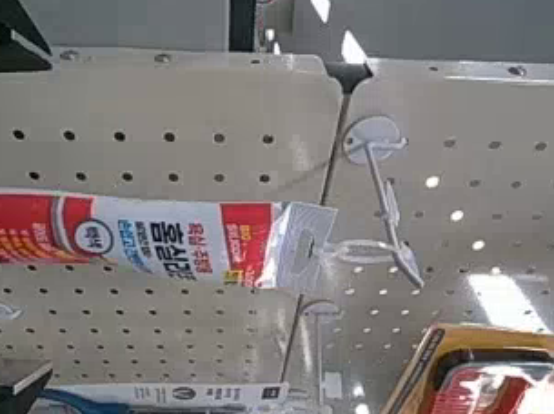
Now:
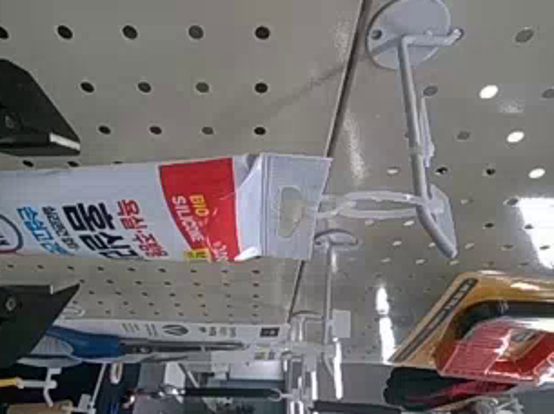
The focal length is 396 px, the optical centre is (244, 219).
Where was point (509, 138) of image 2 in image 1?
[452, 217]
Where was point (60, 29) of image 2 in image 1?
[117, 134]
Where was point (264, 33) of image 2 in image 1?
[268, 139]
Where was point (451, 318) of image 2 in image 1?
[428, 369]
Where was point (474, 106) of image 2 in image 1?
[423, 192]
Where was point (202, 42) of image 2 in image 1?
[223, 145]
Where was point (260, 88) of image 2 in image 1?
[264, 178]
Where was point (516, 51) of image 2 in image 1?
[447, 153]
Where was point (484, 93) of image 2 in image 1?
[429, 182]
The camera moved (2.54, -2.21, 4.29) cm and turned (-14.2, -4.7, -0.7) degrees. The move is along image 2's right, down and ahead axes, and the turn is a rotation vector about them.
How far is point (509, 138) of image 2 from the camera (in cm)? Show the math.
In image 1: (452, 217)
Lens distortion: small
Without the rotation = (452, 217) rotated by (14.2, 4.7, 0.7) degrees = (504, 117)
Shift in y = 117 - 138 = -21 px
Pixels from centre = 117 - 219 = -102 px
Depth = (focal length * move down - pixels from centre * move ahead) / shift = (396 * (-2.21) - (-102) * 4.29) / (-21) = (-875.16 - (-437.58)) / (-21) = -437.58 / (-21) = 20.8 cm
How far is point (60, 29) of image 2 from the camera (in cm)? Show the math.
In image 1: (117, 134)
Lens distortion: small
Without the rotation = (117, 134) rotated by (14.2, 4.7, 0.7) degrees = (144, 25)
Shift in x = 144 - 60 = 84 px
Pixels from centre = 144 - 244 = -100 px
Depth = (focal length * move right - pixels from centre * move ahead) / shift = (396 * 2.54 - (-100) * 4.29) / 84 = (1005.84 - (-429)) / 84 = 1434.84 / 84 = 17.1 cm
